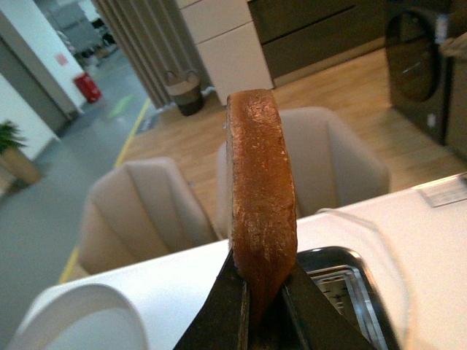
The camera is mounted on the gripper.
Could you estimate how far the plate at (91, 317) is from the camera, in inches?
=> 12.6 inches from the camera.
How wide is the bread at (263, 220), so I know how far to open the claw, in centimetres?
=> Best guess: 1.8 centimetres.
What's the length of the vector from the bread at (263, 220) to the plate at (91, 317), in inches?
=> Estimated: 12.8 inches.
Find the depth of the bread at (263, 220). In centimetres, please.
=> Approximately 7.8 centimetres.
